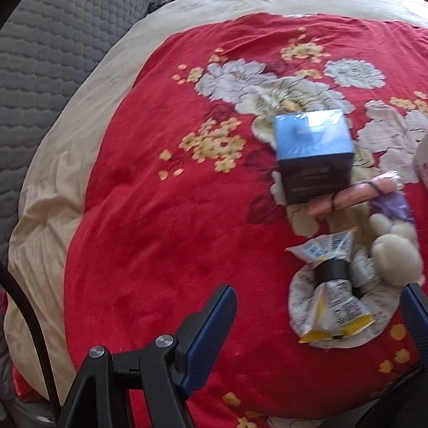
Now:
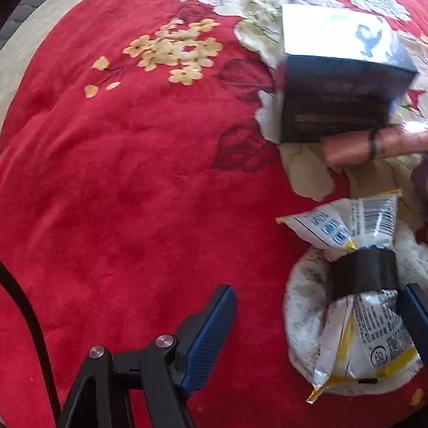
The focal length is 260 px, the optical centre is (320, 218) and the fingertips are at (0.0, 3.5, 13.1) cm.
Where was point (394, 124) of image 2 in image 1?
[352, 184]
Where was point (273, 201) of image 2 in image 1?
[283, 239]
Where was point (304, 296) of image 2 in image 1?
[300, 290]
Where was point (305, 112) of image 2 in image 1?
[297, 187]
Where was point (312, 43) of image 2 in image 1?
[292, 150]
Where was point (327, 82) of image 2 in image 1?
[303, 170]
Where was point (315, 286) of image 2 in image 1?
[307, 284]
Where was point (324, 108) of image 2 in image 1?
[307, 183]
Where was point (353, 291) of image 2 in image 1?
[322, 281]
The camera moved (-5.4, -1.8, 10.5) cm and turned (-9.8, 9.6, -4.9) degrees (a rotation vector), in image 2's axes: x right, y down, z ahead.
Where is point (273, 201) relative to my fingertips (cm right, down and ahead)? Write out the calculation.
In image 1: (283, 239)
Lens distortion: small
Corrected for the turn = (283, 239) rotated by (9.8, -9.6, 4.9) degrees = (237, 189)
Shift in x = 237 − 273 = -36 px
Pixels from centre = 237 − 320 = -83 px
Depth = (focal length × move right − pixels from centre × move ahead) ÷ shift = (260 × (-5.4) − (-83) × 10.5) ÷ (-36) = (-1404 − (-871.5)) ÷ (-36) = -532.5 ÷ (-36) = 14.8 cm
Right of the camera = (x − centre x) × depth ÷ focal length = (273 − 320) × 14.8 ÷ 260 = -2.7 cm
Down from the camera = (y − centre y) × depth ÷ focal length = (201 − 218) × 14.8 ÷ 260 = -1.0 cm
From the fingertips = (right, down, depth) − fingertips = (-2.7, -1.0, 14.8) − (0.0, 3.5, 13.1) = (-2.7, -4.5, 1.7) cm
Between the fingers? no
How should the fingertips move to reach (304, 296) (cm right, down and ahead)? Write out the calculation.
In image 1: (300, 290)
Lens distortion: small
Corrected for the turn = (300, 290) rotated by (9.8, -9.6, 4.9) degrees = (252, 241)
Shift in y = 241 − 296 = -55 px
Pixels from centre = 241 − 218 = 23 px
Depth = (focal length × move down − pixels from centre × move ahead) ÷ shift = (260 × (-1.8) − 23 × 10.5) ÷ (-55) = (-468 − 241.5) ÷ (-55) = -709.5 ÷ (-55) = 12.9 cm
Right of the camera = (x − centre x) × depth ÷ focal length = (304 − 320) × 12.9 ÷ 260 = -0.8 cm
Down from the camera = (y − centre y) × depth ÷ focal length = (296 − 218) × 12.9 ÷ 260 = 3.9 cm
From the fingertips = (right, down, depth) − fingertips = (-0.8, 3.9, 12.9) − (0.0, 3.5, 13.1) = (-0.8, 0.4, -0.2) cm
Between the fingers? yes
